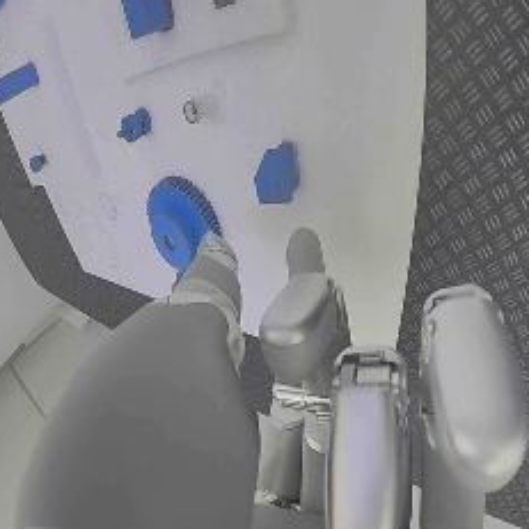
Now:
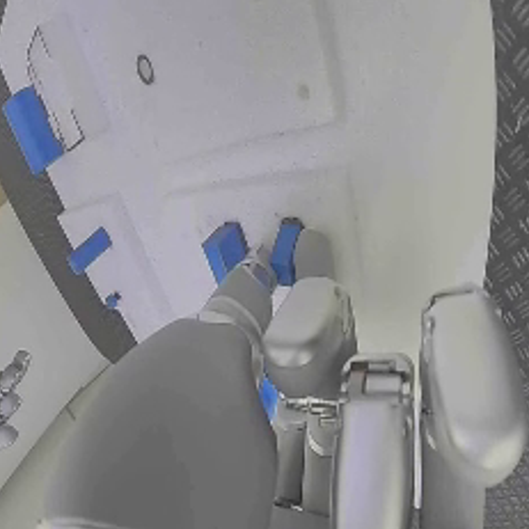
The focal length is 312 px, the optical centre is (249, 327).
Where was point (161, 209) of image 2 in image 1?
[89, 10]
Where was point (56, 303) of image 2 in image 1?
[0, 246]
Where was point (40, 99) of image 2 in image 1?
out of view
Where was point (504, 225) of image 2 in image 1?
out of view
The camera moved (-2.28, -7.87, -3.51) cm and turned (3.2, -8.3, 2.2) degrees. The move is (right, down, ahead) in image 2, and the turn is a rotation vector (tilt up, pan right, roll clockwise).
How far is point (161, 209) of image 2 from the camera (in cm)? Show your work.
Match in image 1: (89, 10)
Lens distortion: too large to triangulate
Depth by eye ≈ 19.0 cm
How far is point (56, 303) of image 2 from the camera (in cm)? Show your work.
Match in image 1: (0, 246)
Lens distortion: too large to triangulate
Depth by eye ≈ 115.9 cm
